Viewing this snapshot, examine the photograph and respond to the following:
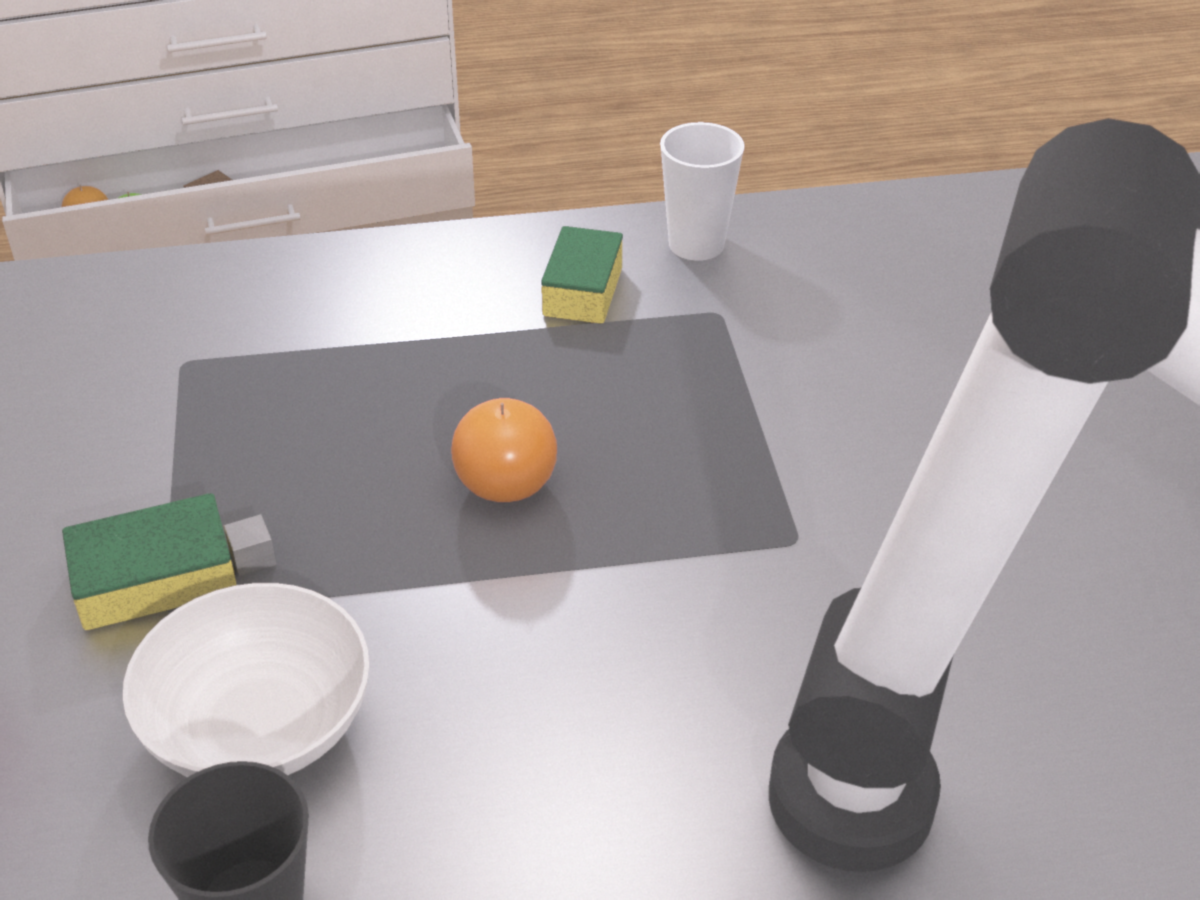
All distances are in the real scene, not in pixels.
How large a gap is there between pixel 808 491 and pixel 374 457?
34.4 centimetres

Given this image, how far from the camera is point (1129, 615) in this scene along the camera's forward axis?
1.116m

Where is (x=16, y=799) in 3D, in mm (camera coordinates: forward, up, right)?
(997, -225, -375)

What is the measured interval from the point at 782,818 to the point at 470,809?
0.199 meters

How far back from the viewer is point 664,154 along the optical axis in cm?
136.7

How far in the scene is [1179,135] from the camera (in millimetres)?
2847

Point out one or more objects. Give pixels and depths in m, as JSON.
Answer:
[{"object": "cup", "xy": [232, 834], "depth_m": 0.945}, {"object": "block", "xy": [250, 545], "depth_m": 1.123}]

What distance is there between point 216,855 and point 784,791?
1.151ft

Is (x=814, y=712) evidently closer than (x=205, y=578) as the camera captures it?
Yes

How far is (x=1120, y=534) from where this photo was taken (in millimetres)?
1176

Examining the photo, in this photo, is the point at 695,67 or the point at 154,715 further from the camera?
the point at 695,67

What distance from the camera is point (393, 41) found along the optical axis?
2.347 m

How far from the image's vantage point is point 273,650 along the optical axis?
1.074 meters

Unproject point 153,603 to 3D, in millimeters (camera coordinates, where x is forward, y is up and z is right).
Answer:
(1103, -109, -318)

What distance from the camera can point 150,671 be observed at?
1031mm

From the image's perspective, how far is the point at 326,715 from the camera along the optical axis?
1.038 metres

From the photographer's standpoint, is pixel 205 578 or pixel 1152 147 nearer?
pixel 1152 147

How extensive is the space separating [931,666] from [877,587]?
0.192 feet
